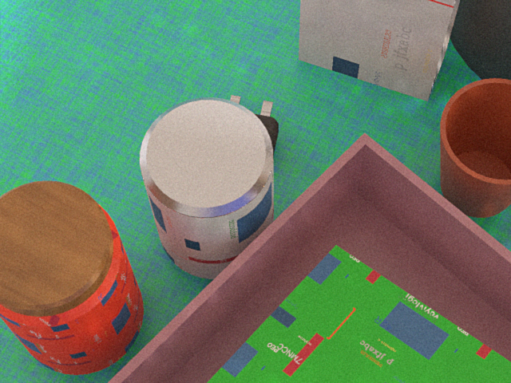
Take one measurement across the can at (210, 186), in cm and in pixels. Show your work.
Actual size ≈ 7.1 cm
Edges: (150, 203), (273, 169)
Size in the image = √((273 − 150)² + (203 − 169)²) = 128 px
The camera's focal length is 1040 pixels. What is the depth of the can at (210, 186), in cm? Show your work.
Distance from the camera = focal length × actual size / size in the image = 1040 × 7.1 / 128 = 57.7 cm
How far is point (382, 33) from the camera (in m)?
0.655
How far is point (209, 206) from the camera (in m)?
0.560
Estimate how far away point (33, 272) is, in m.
0.528
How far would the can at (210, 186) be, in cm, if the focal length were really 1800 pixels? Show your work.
Distance from the camera = focal length × actual size / size in the image = 1800 × 7.1 / 128 = 99.8 cm
